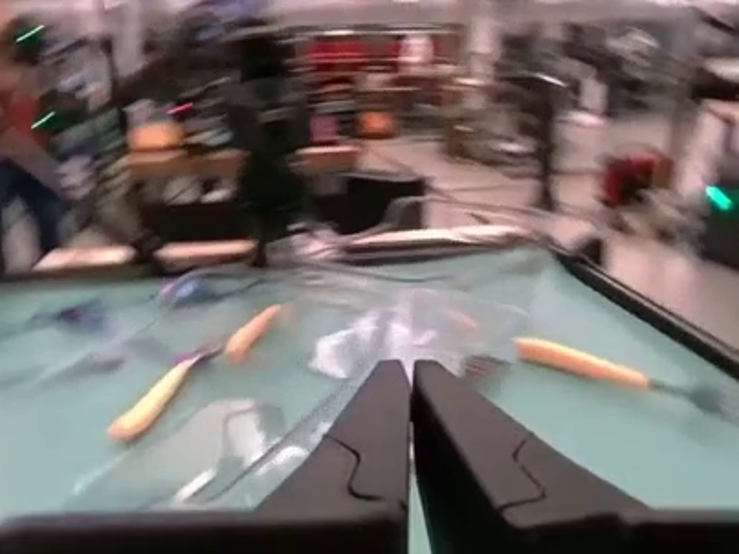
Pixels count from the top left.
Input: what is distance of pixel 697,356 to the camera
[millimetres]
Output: approx. 523 millimetres
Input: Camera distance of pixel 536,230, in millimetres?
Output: approx. 852 millimetres
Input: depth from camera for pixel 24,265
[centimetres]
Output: approx. 77.1 centimetres
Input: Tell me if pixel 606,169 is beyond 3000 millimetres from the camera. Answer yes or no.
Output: yes
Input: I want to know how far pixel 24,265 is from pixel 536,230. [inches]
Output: approx. 27.5 inches
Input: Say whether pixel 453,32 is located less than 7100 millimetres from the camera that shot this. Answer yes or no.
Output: yes
